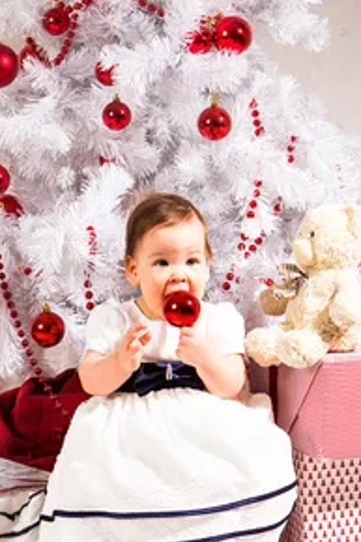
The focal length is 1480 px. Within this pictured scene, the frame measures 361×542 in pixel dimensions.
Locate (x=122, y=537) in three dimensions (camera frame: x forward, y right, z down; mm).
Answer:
(2097, -81, 371)

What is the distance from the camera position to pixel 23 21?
2.62 metres

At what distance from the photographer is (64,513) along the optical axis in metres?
2.11

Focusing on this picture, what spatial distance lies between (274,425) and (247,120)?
0.62 m

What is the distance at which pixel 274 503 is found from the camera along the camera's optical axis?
2123 millimetres

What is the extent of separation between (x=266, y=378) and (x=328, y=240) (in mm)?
266

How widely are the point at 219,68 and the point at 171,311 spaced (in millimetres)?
582

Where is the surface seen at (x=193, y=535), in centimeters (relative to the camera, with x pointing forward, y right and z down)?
(210, 2, 37)

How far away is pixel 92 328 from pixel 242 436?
0.29 meters

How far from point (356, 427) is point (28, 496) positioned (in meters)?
0.51

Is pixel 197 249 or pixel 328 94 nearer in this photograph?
pixel 197 249

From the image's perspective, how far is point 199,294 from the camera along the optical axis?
2224 millimetres

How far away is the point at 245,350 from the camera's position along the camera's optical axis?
2.31 meters

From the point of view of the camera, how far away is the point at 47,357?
108 inches

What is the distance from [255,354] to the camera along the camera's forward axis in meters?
2.27

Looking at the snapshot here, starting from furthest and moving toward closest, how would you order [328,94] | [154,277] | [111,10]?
1. [328,94]
2. [111,10]
3. [154,277]

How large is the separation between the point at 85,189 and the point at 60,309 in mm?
216

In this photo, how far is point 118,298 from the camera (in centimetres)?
261

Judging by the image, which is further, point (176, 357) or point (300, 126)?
point (300, 126)

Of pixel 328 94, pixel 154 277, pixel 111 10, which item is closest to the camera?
pixel 154 277

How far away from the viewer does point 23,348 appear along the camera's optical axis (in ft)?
8.72

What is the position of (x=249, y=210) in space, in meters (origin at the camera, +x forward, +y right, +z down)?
(2.55, 0.12, -0.10)

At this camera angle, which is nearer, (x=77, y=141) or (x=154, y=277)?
(x=154, y=277)
